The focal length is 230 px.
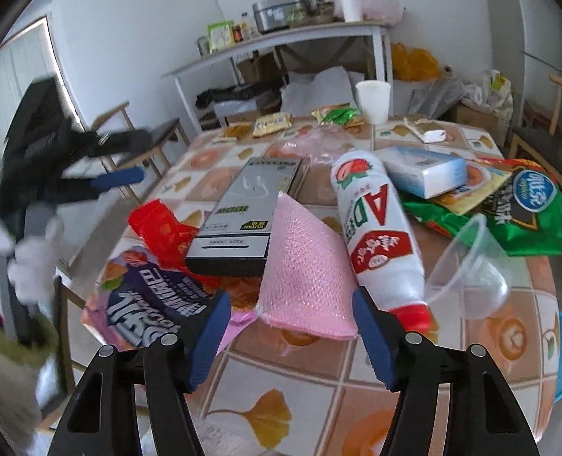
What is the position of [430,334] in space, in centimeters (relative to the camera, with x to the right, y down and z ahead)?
(12.1, 8.7, 14.8)

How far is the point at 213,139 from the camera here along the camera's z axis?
1.850 ft

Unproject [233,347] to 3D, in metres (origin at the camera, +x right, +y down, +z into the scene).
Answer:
(-0.043, 0.105, 0.185)

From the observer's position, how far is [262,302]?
13.5cm

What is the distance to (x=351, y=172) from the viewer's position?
8.75 inches

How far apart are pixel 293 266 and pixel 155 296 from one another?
113 mm

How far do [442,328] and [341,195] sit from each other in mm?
155

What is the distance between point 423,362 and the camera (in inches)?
2.15

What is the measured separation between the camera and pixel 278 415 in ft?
0.443

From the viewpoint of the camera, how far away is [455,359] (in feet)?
0.183

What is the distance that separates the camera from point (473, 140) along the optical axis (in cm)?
32.6

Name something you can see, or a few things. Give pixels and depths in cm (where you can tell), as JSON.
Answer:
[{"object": "blue-white carton", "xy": [424, 172], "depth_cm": 18.8}, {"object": "green bag", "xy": [531, 221]}, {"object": "clear cup", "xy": [467, 266]}, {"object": "bench", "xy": [363, 395], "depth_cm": 13.2}, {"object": "pink mesh sleeve", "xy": [307, 266]}, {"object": "grey box", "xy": [246, 210], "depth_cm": 22.8}]

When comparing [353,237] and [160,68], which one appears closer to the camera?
[353,237]

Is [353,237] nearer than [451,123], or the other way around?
[353,237]

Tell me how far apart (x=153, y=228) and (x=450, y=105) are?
1.427 m

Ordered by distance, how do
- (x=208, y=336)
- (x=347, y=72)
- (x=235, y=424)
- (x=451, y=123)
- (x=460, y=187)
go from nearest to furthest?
(x=208, y=336) < (x=235, y=424) < (x=460, y=187) < (x=451, y=123) < (x=347, y=72)

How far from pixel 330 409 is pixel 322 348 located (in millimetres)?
52

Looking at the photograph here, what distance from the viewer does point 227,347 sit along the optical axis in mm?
185
